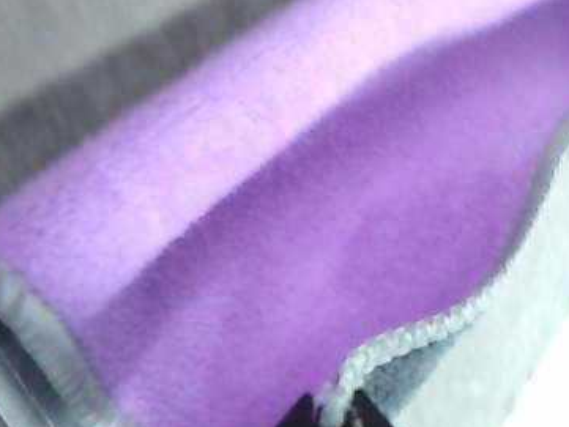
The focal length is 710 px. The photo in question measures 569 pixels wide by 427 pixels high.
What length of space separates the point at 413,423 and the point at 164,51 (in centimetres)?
18.6

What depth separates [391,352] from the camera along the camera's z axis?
134 millimetres

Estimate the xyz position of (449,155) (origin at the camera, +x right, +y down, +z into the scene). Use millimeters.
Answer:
(49, -17, 210)

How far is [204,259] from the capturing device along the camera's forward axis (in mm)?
150

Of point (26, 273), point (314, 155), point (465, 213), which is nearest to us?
point (26, 273)

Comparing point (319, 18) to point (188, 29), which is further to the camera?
point (319, 18)

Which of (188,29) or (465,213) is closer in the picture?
(188,29)

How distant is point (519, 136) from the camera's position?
9.14 inches

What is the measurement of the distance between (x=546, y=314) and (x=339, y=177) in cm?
24.8

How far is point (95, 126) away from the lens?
141 millimetres

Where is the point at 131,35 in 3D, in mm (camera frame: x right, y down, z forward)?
(-30, -35, 144)

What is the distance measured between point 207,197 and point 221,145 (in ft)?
0.040

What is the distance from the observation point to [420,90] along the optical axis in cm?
20.5

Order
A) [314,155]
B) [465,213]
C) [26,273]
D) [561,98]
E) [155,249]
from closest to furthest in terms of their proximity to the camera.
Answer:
[26,273], [155,249], [314,155], [465,213], [561,98]

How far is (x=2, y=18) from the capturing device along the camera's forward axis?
0.407ft

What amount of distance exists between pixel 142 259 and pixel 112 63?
38 mm

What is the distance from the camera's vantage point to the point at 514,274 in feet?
1.093

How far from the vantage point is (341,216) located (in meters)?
0.180

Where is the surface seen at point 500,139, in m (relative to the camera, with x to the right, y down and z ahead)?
(0.069, -0.024, 0.226)

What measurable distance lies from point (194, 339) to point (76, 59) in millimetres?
58

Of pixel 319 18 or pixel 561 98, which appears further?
pixel 561 98

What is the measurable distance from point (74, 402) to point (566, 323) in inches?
14.05

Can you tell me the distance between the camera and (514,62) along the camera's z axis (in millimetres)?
240
